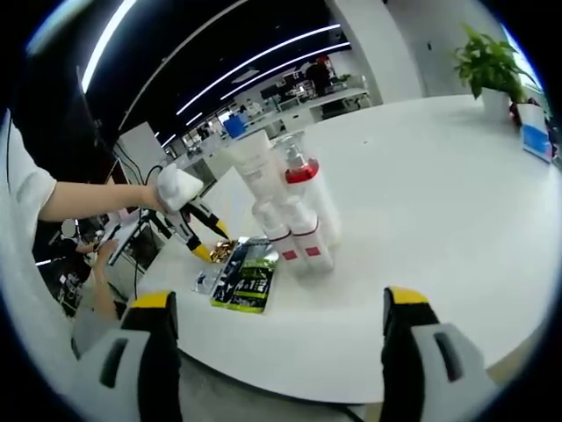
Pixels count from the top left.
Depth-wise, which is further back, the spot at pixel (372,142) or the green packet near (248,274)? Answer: the spot at pixel (372,142)
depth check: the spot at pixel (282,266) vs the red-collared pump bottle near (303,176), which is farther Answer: the spot at pixel (282,266)
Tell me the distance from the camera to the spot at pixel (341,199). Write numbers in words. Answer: thirty-four centimetres
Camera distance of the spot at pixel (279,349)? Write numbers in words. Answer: seventeen centimetres
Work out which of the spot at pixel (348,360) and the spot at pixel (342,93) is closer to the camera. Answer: the spot at pixel (348,360)
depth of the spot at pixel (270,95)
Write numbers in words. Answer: four hundred twenty centimetres
